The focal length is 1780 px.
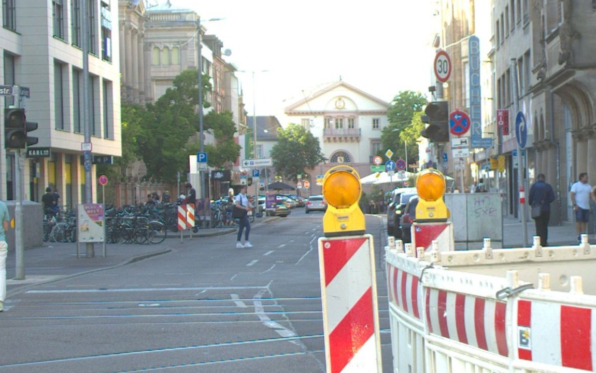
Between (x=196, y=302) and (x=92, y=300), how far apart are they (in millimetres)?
1510

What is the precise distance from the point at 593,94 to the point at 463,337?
40.9 meters

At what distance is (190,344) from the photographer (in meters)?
16.9

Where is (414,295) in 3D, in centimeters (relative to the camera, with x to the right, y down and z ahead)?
(72, 67, 1091)

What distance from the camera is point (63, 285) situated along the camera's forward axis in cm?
2741

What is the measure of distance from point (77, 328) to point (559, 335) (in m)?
12.2

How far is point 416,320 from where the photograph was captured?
11058mm

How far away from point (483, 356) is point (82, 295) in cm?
1705

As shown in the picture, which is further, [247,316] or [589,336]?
[247,316]

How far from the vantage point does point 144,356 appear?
15.9 meters

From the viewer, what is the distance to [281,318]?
1974 centimetres

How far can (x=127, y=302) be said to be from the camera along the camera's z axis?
23409 millimetres

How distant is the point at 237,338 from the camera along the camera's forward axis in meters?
17.6

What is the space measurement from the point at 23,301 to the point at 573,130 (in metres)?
38.8

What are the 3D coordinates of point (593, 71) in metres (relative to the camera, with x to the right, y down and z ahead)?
(7.66, -2.97, 46.09)

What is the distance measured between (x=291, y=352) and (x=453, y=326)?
6625mm

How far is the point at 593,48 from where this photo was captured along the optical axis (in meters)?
46.1

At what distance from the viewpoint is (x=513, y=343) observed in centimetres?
798

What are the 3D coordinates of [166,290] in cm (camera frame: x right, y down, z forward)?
(-193, 151, 2605)
